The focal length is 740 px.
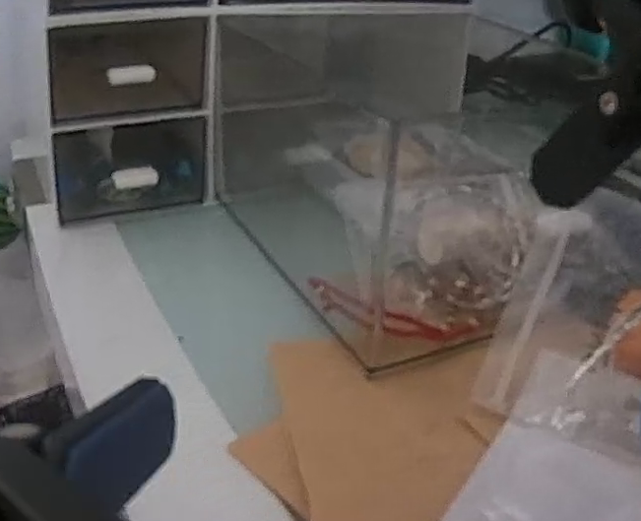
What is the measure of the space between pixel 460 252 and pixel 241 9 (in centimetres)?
15.8

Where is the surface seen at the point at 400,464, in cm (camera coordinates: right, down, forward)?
(2.2, 5.8, 19.9)

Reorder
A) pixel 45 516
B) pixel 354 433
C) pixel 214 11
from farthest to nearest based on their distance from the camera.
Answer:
1. pixel 214 11
2. pixel 354 433
3. pixel 45 516

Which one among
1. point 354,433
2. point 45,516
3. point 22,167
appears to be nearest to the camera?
point 45,516

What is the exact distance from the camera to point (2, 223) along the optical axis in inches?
16.20

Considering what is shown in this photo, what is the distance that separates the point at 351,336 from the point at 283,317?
3.3cm

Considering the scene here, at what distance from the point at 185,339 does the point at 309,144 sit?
0.081 meters

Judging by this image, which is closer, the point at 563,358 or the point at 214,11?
the point at 563,358

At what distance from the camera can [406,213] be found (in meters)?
0.209

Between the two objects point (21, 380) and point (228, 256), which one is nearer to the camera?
point (228, 256)

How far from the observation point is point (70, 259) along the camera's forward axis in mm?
295

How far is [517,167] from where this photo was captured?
0.222m

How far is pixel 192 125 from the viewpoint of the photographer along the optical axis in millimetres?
327

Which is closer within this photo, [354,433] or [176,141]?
[354,433]

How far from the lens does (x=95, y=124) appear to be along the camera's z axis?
0.303 metres

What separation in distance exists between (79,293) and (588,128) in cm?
19.9

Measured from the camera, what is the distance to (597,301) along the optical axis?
222mm

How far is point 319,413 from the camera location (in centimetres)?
21.9

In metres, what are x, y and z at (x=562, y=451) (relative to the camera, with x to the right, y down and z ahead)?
(0.069, 0.057, 0.199)

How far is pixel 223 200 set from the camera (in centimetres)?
34.7

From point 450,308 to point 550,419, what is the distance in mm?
52

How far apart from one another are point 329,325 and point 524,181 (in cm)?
8.4

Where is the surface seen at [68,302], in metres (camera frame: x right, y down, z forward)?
(-0.097, 0.017, 0.268)
